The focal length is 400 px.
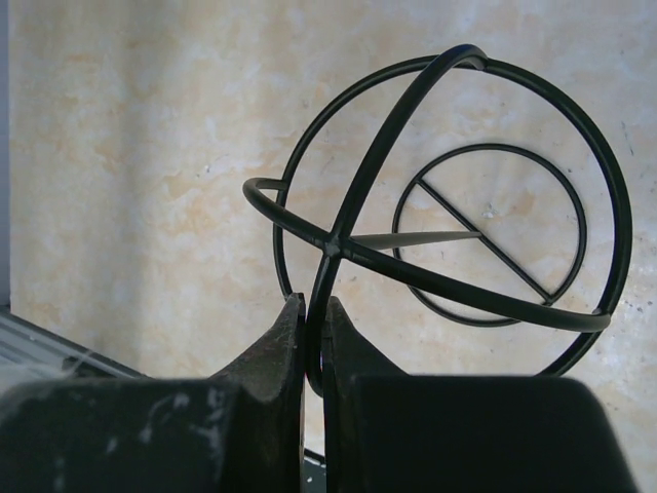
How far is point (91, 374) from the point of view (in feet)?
1.757

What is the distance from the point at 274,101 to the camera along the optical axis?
38.2cm

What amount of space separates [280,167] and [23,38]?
0.436 m

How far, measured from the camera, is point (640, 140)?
26.9 cm

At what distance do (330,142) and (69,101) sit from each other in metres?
0.372

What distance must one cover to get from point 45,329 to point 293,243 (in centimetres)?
44.5

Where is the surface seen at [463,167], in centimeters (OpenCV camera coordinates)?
(10.7, -6.5, 31.7)

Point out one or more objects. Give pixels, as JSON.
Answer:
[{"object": "black wire hat stand", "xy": [329, 248]}]

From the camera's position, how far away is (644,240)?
273mm

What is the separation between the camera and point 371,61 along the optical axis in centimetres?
33.9

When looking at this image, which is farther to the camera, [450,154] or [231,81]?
[231,81]

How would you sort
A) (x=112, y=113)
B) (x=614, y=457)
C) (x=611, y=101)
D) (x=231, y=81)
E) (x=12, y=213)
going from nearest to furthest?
(x=614, y=457) → (x=611, y=101) → (x=231, y=81) → (x=112, y=113) → (x=12, y=213)

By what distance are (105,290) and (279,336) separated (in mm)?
496

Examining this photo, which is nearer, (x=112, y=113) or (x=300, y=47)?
(x=300, y=47)

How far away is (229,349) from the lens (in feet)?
1.436

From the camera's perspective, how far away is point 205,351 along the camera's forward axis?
452mm

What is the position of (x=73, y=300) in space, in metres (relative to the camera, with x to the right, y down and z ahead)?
(-0.350, 0.069, 0.547)

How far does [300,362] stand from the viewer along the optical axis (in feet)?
0.288
